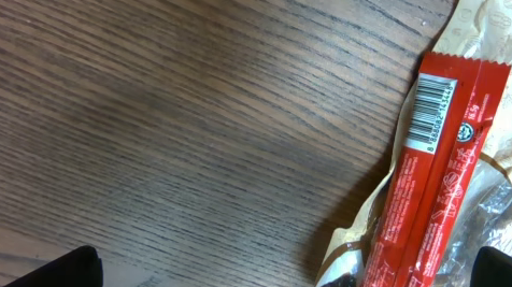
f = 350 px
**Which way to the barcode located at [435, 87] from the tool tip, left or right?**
right

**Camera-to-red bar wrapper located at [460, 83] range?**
0.144 meters

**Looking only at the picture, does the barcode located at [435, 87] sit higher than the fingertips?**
yes

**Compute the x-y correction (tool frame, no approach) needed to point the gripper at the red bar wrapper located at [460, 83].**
right 0.075 meters, up 0.031 meters

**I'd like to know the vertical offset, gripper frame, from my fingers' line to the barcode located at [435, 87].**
up 0.028 meters

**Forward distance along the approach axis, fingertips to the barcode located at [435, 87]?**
0.073 meters

